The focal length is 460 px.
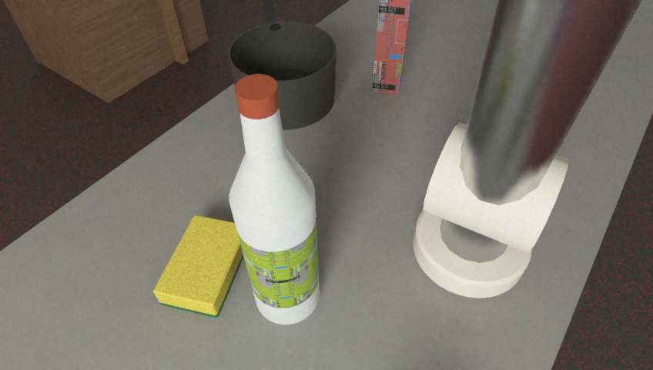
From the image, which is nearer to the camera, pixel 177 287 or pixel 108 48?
pixel 177 287

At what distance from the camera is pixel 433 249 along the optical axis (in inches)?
21.54

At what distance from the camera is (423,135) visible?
729 mm

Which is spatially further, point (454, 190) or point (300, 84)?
point (300, 84)

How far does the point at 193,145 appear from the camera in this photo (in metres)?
0.719

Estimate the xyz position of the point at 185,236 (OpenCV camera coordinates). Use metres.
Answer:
(-0.174, 0.063, 0.566)

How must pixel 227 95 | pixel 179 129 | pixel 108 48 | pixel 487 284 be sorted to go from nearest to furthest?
1. pixel 487 284
2. pixel 179 129
3. pixel 227 95
4. pixel 108 48

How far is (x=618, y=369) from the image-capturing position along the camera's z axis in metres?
1.173

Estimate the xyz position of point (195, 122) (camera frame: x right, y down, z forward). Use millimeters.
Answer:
(-213, -101, 754)

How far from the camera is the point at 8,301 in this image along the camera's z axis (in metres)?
0.547

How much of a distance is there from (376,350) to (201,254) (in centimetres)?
23.0

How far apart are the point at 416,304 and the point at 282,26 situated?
1.667 ft

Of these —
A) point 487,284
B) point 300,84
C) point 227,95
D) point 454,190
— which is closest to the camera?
point 454,190

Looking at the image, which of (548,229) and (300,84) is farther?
(300,84)

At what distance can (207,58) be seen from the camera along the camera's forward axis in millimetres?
2105

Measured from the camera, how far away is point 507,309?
53.3 cm

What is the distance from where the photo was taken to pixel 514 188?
0.417 metres

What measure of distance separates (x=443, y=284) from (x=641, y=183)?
1.412m

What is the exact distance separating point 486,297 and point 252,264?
284mm

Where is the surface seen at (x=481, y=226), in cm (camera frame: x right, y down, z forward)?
(15.8, 4.2, 46.9)

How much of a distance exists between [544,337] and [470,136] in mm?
264

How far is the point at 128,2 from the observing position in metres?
1.771

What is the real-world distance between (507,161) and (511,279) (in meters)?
0.198
